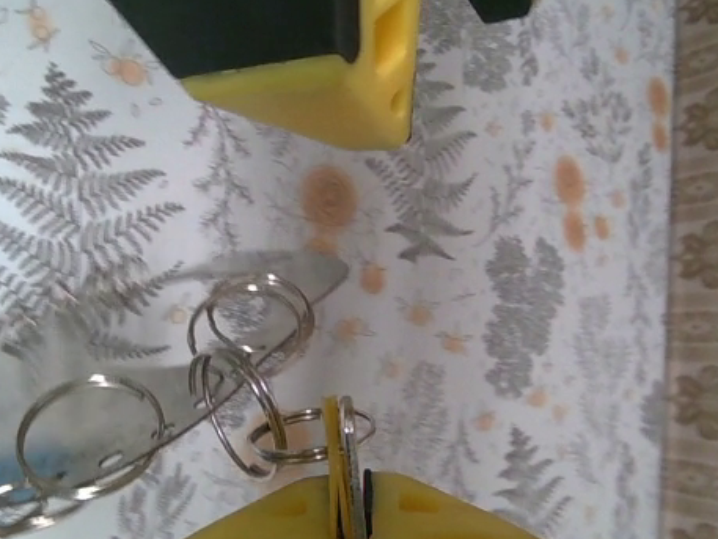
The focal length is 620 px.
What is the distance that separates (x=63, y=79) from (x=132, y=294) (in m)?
0.108

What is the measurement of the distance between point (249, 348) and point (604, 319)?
330mm

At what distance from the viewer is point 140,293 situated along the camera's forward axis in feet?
0.986

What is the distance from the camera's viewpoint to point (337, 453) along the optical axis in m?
0.083

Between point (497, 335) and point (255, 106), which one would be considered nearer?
point (255, 106)

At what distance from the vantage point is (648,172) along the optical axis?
1.919 ft

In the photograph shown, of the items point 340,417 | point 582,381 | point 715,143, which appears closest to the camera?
point 340,417

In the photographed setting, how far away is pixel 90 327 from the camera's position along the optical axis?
0.936ft

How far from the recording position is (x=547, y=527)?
1.513ft

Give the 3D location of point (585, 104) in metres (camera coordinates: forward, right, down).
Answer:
(0.536, 0.196, -0.143)

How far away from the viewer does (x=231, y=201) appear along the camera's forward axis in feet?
1.095

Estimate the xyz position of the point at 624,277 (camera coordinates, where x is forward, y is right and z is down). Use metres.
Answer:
(0.547, 0.235, 0.007)

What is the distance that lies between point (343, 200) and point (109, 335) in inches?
6.24

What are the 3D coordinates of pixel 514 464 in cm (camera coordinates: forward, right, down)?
(44.6, 11.3, 14.2)

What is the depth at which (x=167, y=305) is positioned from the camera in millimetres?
308

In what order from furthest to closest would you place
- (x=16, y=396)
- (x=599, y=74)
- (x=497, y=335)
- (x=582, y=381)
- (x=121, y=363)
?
(x=599, y=74) > (x=582, y=381) > (x=497, y=335) > (x=121, y=363) > (x=16, y=396)

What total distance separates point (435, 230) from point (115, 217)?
0.211 m

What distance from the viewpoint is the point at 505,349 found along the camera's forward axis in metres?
0.450

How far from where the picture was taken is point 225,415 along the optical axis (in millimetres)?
322

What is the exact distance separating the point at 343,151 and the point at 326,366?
0.432 ft

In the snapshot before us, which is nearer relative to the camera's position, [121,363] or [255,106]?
[255,106]

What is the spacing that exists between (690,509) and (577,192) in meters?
0.315

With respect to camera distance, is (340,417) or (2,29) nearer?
(340,417)
